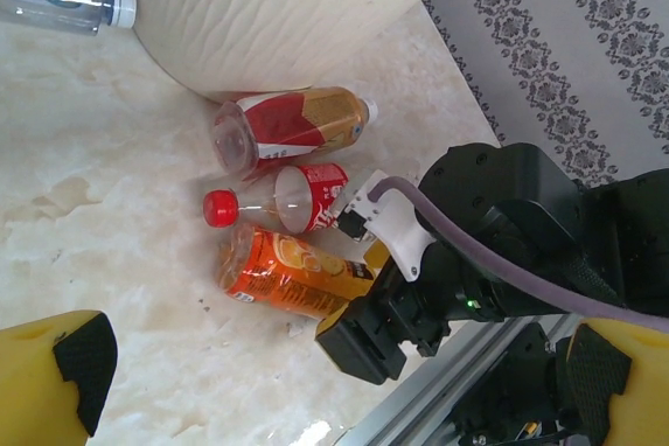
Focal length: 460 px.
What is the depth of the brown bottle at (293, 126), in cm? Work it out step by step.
Physical size ≈ 5.7 cm
Endpoints: (283, 94), (302, 154)
Apparent size = sqrt((302 - 283)^2 + (154 - 94)^2) = 63 px
Distance = focal length * physical size / apparent size = 460 * 5.7 / 63 = 41.6 cm
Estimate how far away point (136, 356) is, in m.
0.331
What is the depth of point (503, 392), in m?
0.498
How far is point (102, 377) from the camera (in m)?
0.090
